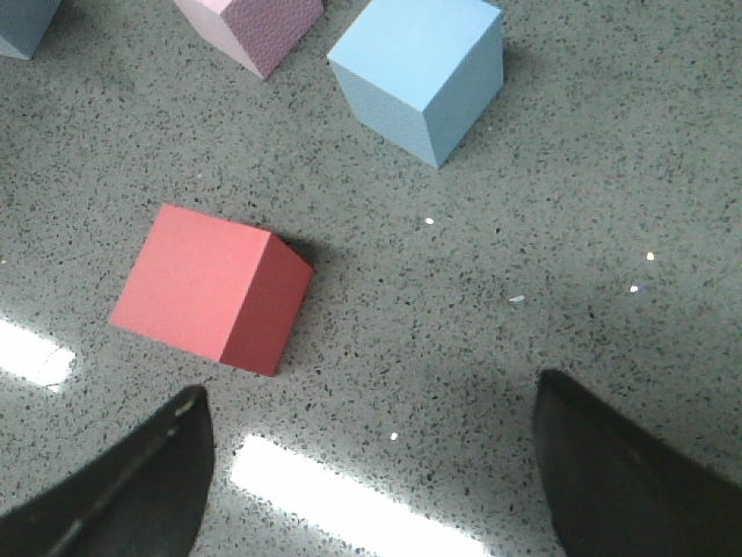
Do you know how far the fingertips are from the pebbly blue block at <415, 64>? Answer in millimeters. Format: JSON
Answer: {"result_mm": 192}
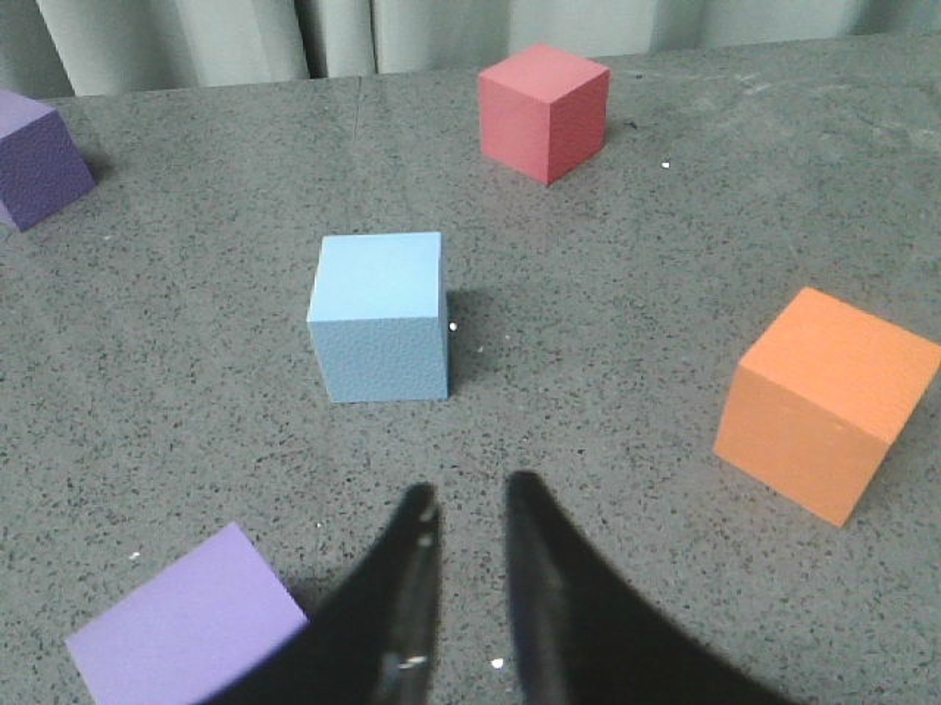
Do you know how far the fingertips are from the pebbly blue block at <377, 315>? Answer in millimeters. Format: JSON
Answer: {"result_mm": 217}
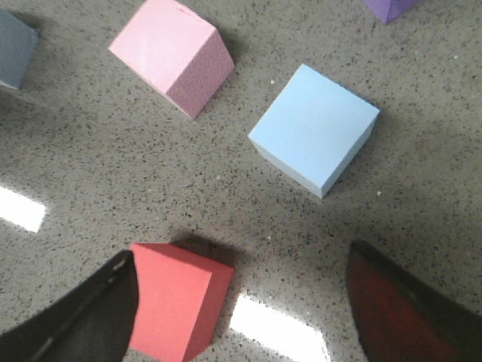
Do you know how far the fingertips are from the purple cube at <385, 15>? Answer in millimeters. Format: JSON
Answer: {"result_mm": 254}
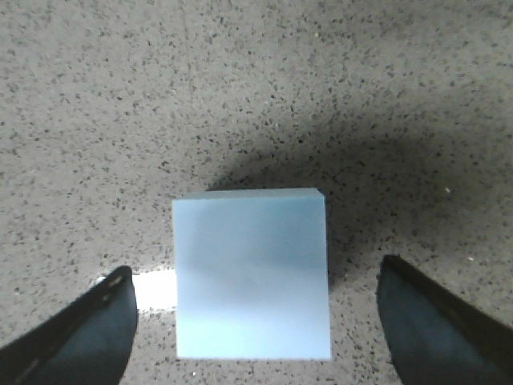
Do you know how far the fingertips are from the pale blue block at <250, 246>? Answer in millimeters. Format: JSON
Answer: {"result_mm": 37}
